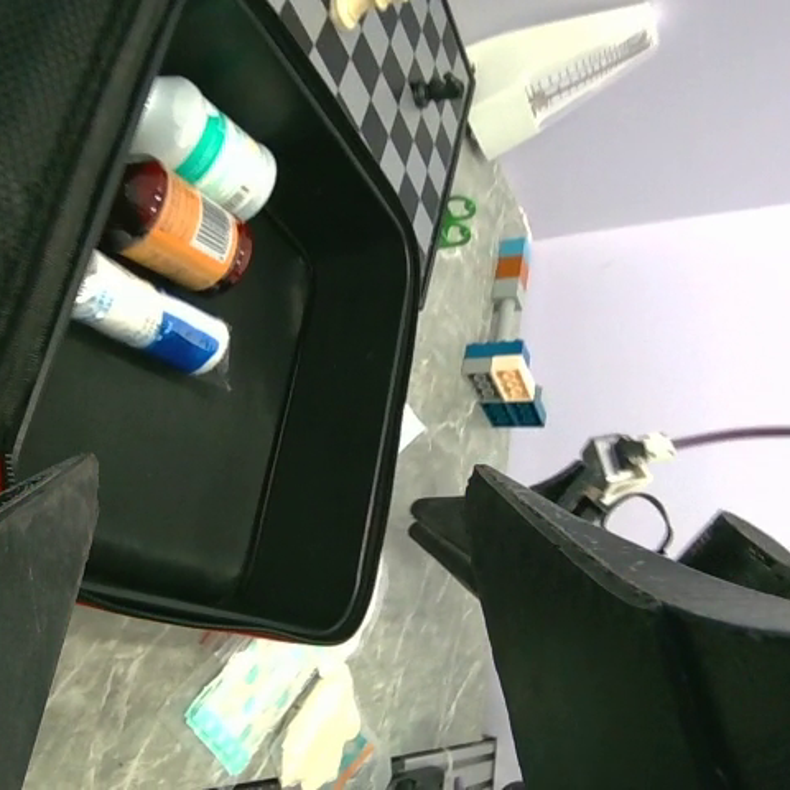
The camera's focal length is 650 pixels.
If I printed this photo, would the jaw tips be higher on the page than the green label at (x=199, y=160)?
no

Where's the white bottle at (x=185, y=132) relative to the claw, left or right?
left

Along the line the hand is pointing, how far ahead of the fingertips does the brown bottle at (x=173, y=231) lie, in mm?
approximately 152 millimeters

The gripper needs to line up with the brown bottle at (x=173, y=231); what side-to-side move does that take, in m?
left 0.053 meters

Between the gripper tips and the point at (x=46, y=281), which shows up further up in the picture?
the point at (x=46, y=281)

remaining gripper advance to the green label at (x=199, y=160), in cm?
approximately 19.4 centimeters

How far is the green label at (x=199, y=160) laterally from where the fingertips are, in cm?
left 4.6 centimeters

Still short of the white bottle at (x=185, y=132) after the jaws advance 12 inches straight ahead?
no

